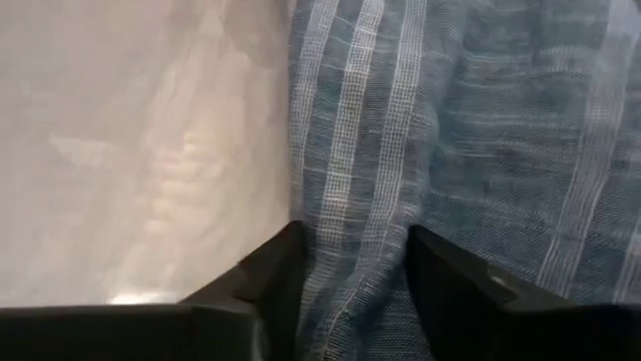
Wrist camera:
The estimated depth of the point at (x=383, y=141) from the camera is 11 centimeters.
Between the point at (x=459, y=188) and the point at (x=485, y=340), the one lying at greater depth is the point at (x=459, y=188).
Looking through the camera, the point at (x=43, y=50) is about 12 centimeters away.
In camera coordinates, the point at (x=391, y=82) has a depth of 12 centimeters.
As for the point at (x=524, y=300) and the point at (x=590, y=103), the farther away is the point at (x=590, y=103).
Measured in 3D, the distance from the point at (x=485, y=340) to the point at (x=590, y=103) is 12 centimeters.
